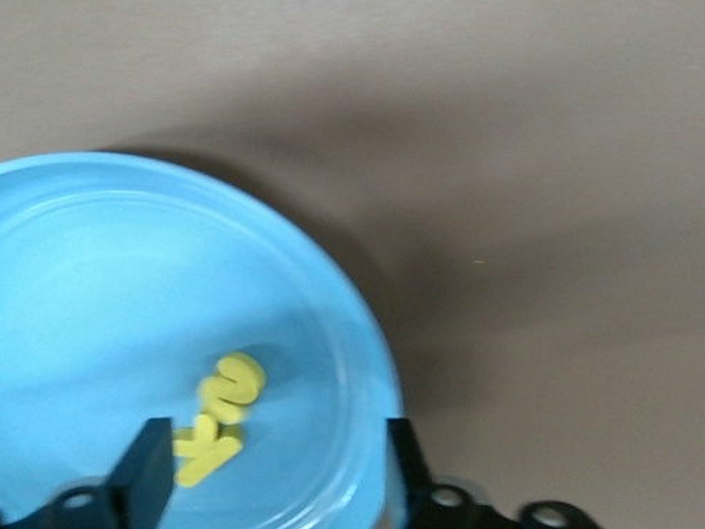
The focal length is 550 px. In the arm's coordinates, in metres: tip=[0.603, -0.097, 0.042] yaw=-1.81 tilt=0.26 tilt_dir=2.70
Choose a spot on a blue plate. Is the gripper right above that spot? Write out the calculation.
Blue plate: pixel (52, 304)
Spot straight below the gripper: (290, 367)
Offset right in the image ≈ -0.087 m
Offset up in the image ≈ 0.025 m
Image right, in the arm's axes = (cos(yaw), sin(yaw)) = (cos(-1.81), sin(-1.81)) = (-0.237, -0.972)
Image up, in the arm's axes = (-sin(yaw), cos(yaw)) = (0.972, -0.237)
Move = offset right × image right + offset up × image up = -0.087 × (-0.237, -0.972) + 0.025 × (0.972, -0.237) = (0.045, 0.079) m
New position = tip + move = (0.603, -0.097) + (0.045, 0.079) = (0.648, -0.018) m
Length of the move = √(0.045² + 0.079²) = 0.091 m
Lined up (within 0.02 m)? 0.091 ≥ 0.02, so no
